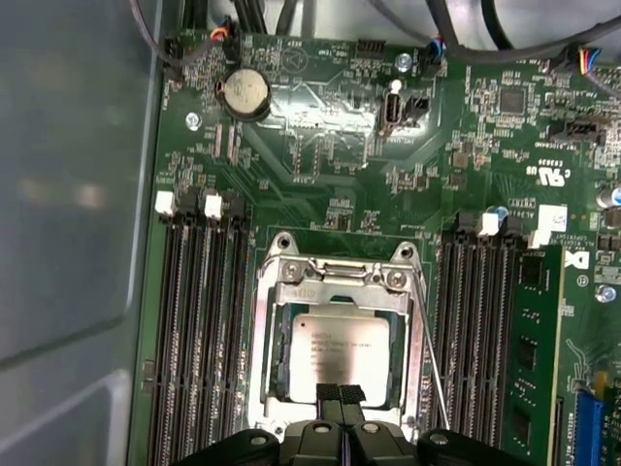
What is the depth value of the brighter bare-metal cpu cover seen at (330,290) in mm? Leave out the unit.
168
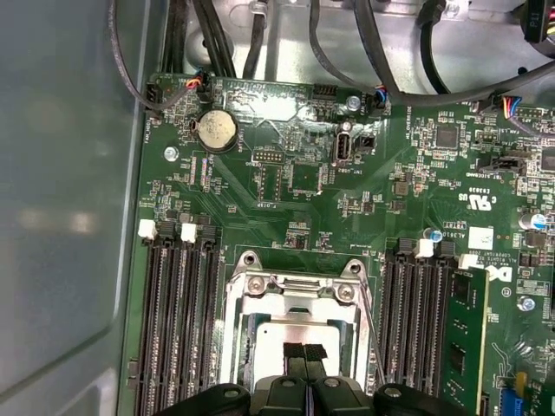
What is the depth value of the cpu cover seen at (299,299) in mm? Leave out the unit.
174
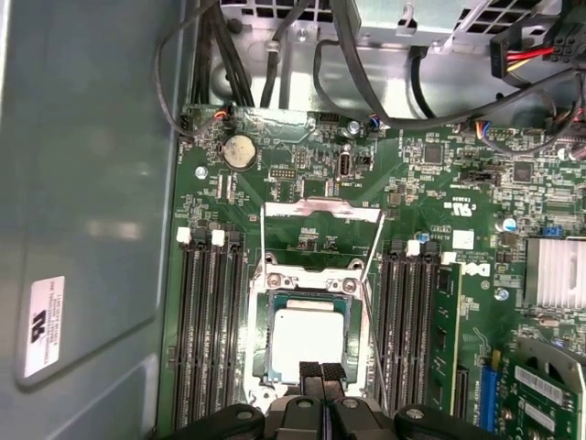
What is the depth value of the spot at pixel (284,16) in mm? Leave out the unit.
236
